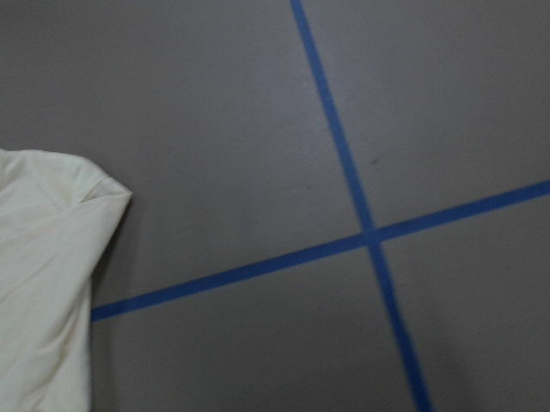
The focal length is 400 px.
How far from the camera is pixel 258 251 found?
300 millimetres

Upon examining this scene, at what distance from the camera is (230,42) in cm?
37.3

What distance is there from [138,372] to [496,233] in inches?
10.70

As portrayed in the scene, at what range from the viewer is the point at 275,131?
334 mm

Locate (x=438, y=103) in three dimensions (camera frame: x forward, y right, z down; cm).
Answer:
(32.1, 13.1, -8.2)

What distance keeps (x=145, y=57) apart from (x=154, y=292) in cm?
22.5

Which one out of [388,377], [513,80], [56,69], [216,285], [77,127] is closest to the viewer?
[388,377]

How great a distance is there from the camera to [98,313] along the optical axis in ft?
0.99

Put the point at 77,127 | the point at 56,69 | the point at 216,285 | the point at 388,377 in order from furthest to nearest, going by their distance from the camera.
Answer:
1. the point at 56,69
2. the point at 77,127
3. the point at 216,285
4. the point at 388,377

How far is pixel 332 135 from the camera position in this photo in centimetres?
32.5

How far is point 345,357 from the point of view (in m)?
0.27

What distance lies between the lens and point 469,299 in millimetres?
268

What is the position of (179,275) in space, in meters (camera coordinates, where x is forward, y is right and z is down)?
(0.303, -0.074, 0.054)

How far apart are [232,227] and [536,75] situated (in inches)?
10.69

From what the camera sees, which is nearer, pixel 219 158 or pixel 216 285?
pixel 216 285

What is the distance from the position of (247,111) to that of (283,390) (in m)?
0.22

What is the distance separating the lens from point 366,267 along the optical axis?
28.5cm

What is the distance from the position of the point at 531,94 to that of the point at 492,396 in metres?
0.23

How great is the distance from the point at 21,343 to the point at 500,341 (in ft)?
1.11

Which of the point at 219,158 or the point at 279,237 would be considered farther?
the point at 219,158

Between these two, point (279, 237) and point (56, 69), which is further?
point (56, 69)

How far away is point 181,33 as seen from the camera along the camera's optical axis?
1.267ft

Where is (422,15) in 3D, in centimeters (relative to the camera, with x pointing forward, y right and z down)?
(35.2, 13.0, -16.8)
